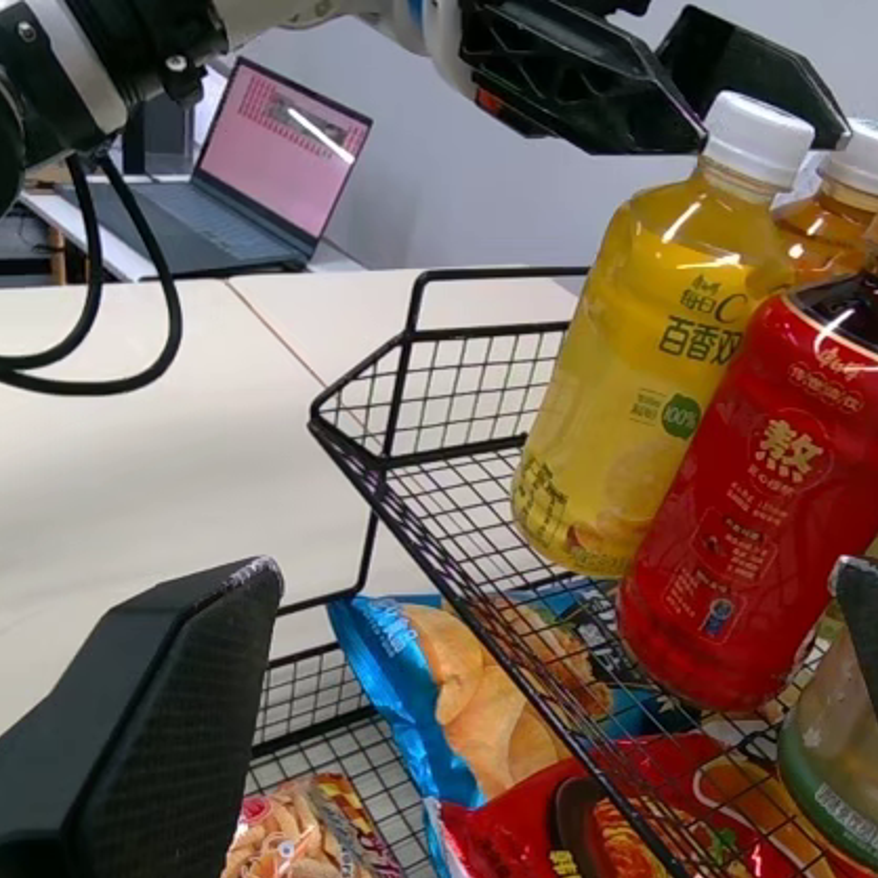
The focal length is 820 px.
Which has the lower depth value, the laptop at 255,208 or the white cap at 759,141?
the white cap
